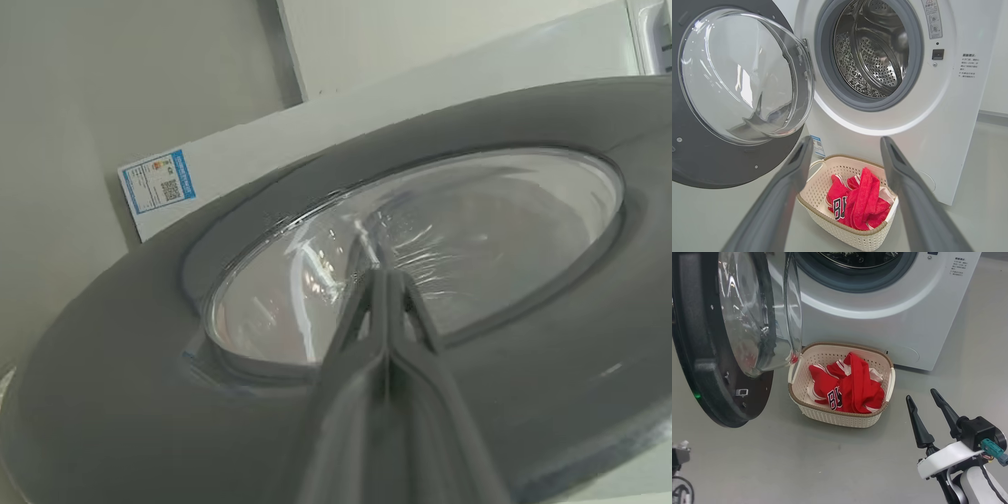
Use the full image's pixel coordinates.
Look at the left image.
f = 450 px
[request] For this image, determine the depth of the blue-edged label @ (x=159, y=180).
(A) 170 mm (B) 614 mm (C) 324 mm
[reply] B
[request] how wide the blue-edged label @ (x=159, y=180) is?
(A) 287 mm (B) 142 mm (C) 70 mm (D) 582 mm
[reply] C
